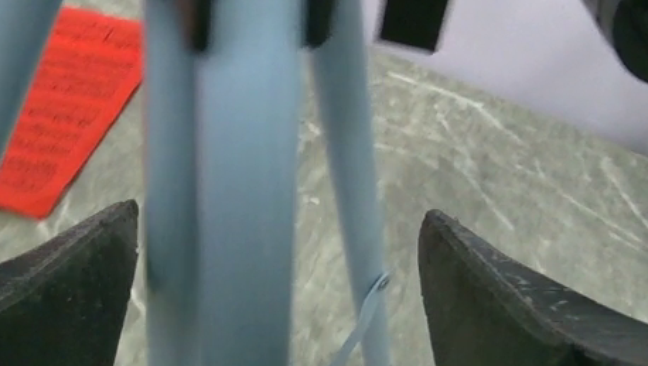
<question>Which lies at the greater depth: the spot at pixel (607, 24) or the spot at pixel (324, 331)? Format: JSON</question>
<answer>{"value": "spot at pixel (324, 331)"}</answer>
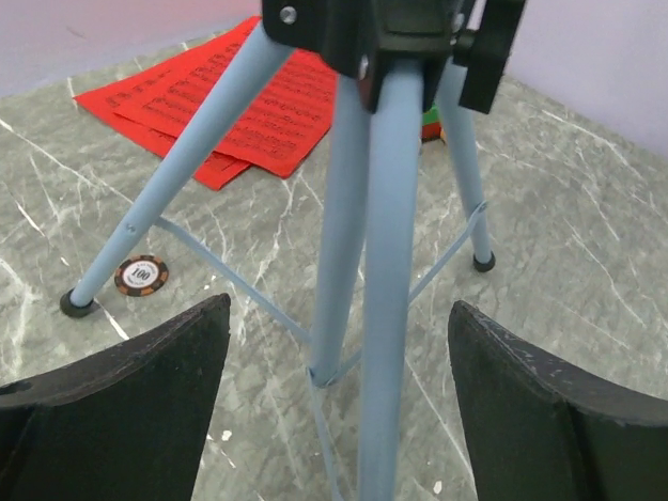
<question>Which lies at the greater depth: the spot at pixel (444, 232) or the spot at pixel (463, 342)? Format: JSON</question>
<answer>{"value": "spot at pixel (444, 232)"}</answer>
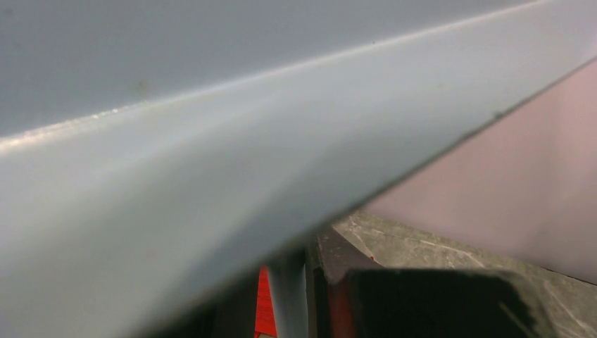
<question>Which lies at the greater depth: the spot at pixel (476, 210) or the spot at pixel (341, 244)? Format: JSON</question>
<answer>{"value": "spot at pixel (476, 210)"}</answer>
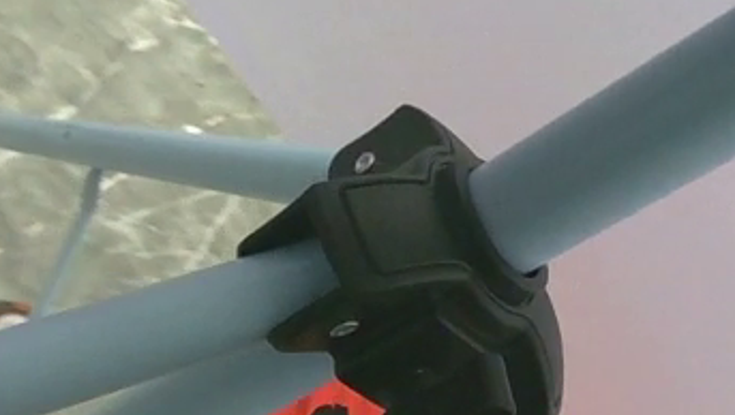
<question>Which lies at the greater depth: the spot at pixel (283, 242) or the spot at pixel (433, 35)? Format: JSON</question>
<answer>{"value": "spot at pixel (433, 35)"}</answer>
